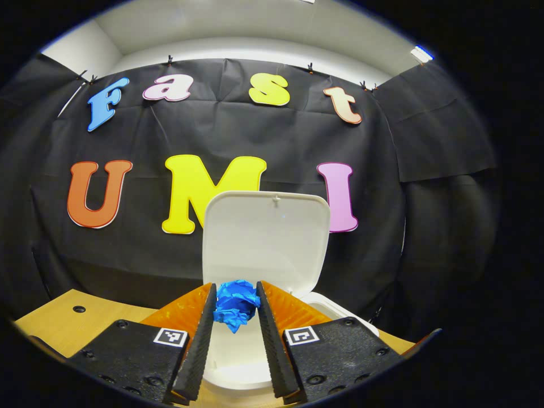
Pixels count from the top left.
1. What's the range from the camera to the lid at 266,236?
0.226 m
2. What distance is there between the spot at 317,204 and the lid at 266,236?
0.085 m
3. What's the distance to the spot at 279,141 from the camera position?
0.634 m
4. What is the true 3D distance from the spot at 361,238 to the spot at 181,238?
0.666 m
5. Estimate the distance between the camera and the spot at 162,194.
0.477 m
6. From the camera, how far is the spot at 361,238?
0.663 m
